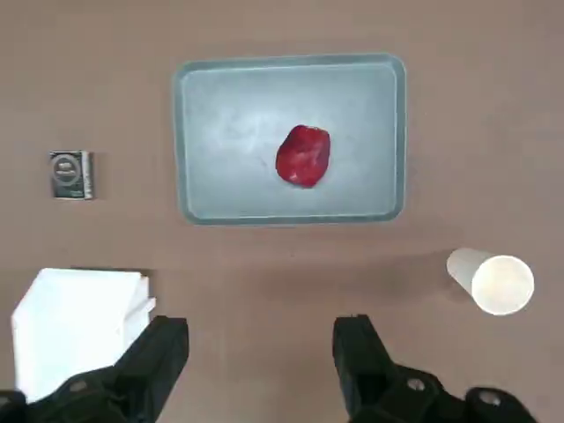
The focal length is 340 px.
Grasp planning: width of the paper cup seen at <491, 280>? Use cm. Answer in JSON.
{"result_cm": 7.3}
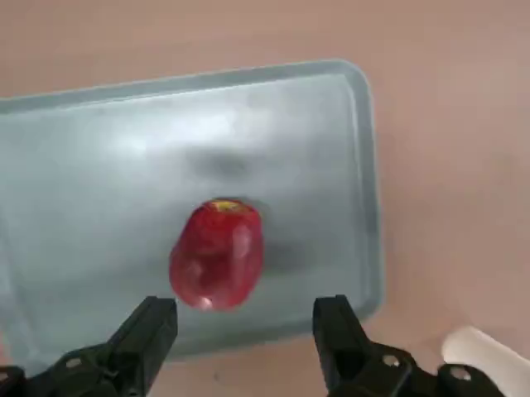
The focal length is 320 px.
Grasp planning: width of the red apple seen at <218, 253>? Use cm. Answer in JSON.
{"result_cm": 7.1}
